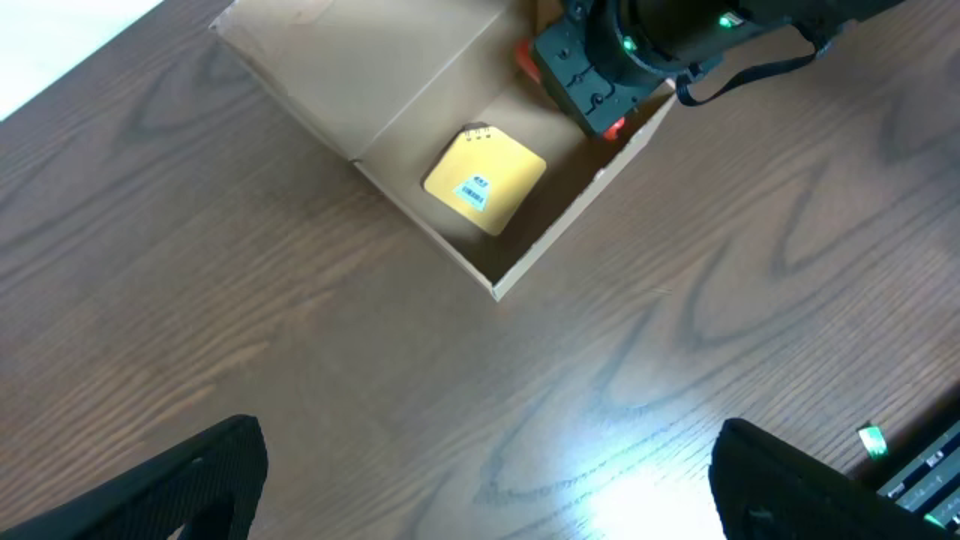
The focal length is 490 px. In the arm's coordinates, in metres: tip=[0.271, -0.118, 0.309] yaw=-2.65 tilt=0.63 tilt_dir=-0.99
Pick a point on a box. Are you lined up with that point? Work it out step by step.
Box: pixel (387, 69)
Where the gripper would land, going straight down: (507, 376)
Error right in the image ≈ -0.086 m
Error up in the image ≈ 0.222 m
Image right, in the arm's axes = (cos(yaw), sin(yaw)) = (cos(-2.65), sin(-2.65)) = (-0.882, -0.472)
Image up, in the arm's axes = (-sin(yaw), cos(yaw)) = (0.472, -0.882)
Move = error right × image right + error up × image up = -0.086 × (-0.882, -0.472) + 0.222 × (0.472, -0.882) = (0.181, -0.155) m
Target = tip + move = (0.271, -0.118) + (0.181, -0.155) = (0.452, -0.273) m
Length of the move = √(0.181² + (-0.155)²) = 0.238 m
Lined up (within 0.02 m)? 0.238 ≥ 0.02, so no
